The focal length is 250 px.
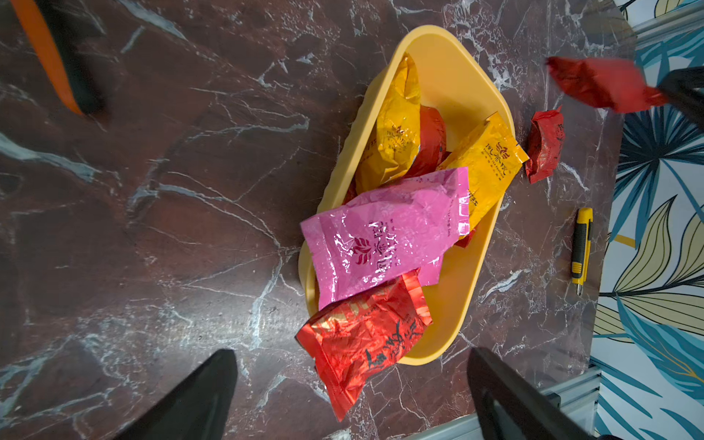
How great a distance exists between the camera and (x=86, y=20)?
149mm

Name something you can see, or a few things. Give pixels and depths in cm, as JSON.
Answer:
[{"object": "pink tea bag", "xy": [384, 236], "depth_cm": 14.9}, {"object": "overhanging red tea bag", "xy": [362, 339], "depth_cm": 14.8}]

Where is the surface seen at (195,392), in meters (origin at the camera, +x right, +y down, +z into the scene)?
(-0.045, 0.047, 0.072)

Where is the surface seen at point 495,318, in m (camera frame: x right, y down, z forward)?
(0.217, 0.139, 0.370)

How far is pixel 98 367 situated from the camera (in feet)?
0.53

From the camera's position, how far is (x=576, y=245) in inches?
18.28

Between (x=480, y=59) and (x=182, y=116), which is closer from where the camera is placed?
(x=182, y=116)

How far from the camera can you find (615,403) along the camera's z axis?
0.56 metres

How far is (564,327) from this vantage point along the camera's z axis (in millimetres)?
480

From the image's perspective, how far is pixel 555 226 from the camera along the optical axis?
0.44 m

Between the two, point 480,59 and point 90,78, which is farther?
point 480,59

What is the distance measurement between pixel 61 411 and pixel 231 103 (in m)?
0.22

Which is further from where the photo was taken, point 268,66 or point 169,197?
point 268,66

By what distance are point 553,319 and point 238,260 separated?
553mm

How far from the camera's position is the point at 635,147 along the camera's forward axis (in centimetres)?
57.3

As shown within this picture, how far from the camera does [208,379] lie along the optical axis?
78 mm

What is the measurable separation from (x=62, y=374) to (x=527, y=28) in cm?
59.6

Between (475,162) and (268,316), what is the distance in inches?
8.41
